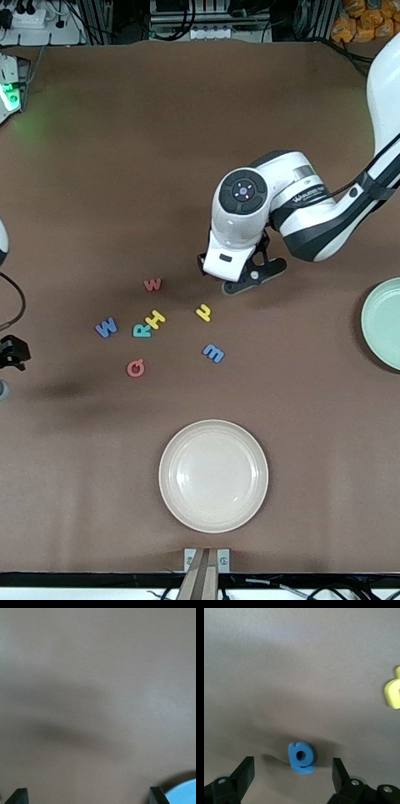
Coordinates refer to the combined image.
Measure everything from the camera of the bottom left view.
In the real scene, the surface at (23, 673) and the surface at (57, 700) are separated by 6.5cm, point to point.
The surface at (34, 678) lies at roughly 31.2cm from the camera.
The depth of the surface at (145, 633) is 30.5cm.
